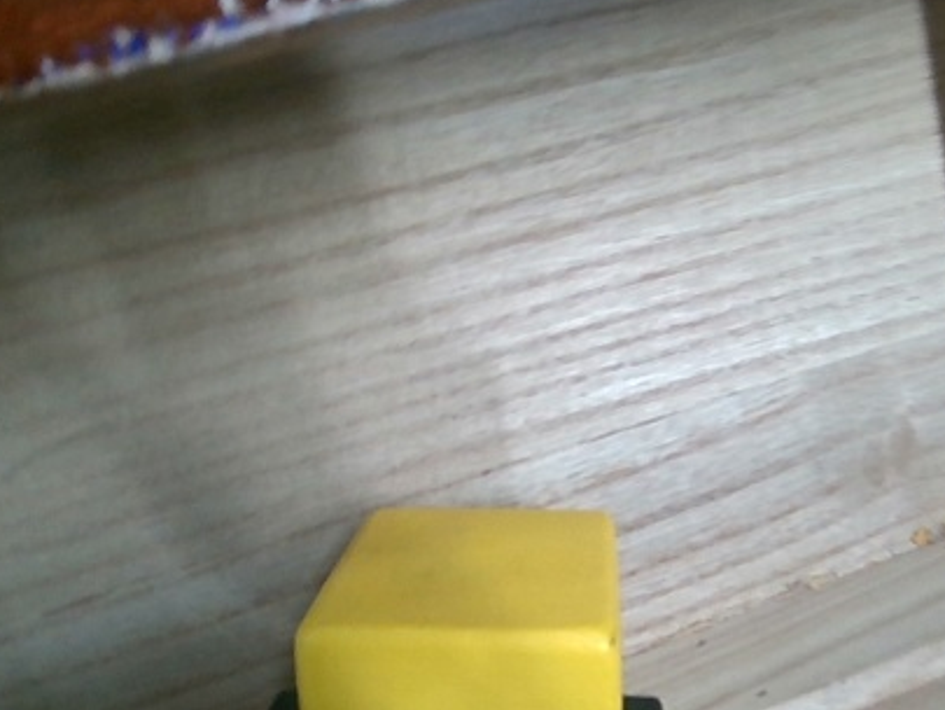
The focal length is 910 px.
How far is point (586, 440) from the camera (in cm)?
20.6
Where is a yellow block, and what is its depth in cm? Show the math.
Position in the image: (458, 648)
Edge pixels: (302, 704), (619, 704)
Size in pixels = 619 − 302 = 317 px
True size ≈ 4.8 cm
Depth = focal length × true size ÷ size in pixels = 910 × 4.8 ÷ 317 = 13.8 cm
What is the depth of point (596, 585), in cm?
14.8
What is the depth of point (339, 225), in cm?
18.6
